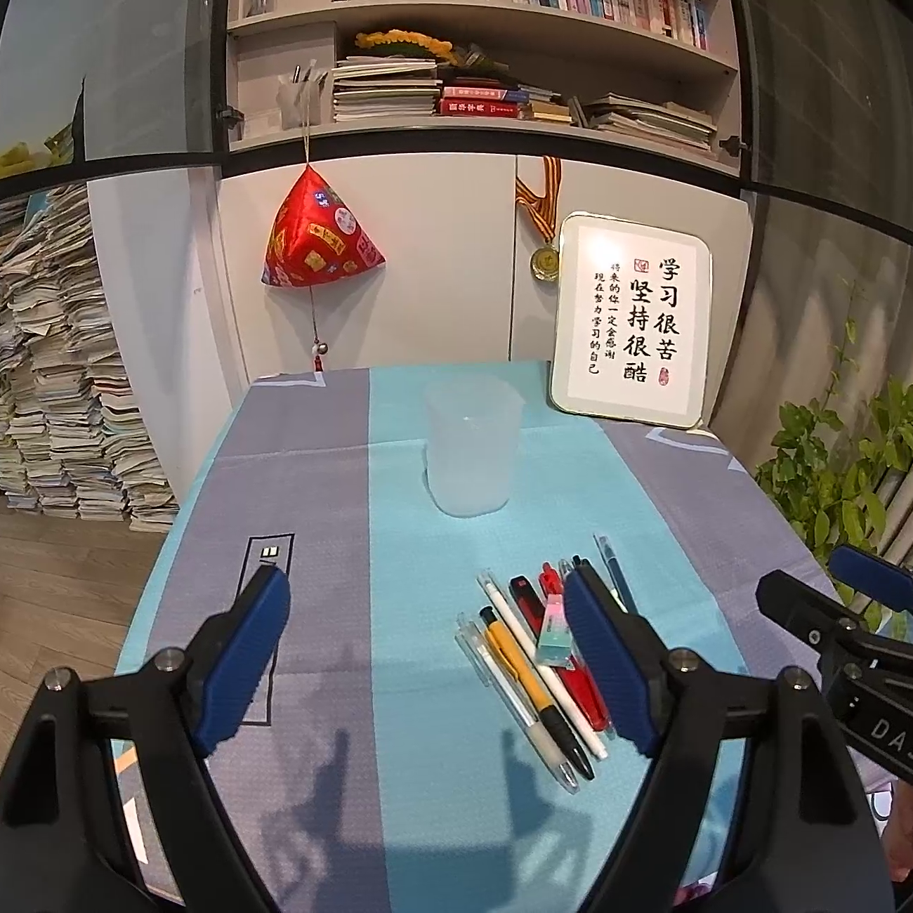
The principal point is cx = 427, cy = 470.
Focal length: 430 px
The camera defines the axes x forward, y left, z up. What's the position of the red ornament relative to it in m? (0.539, 0.157, 0.309)
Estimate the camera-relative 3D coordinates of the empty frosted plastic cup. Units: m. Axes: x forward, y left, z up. (0.313, -0.029, 0.006)
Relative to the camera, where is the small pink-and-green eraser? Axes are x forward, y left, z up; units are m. (0.241, -0.075, -0.104)
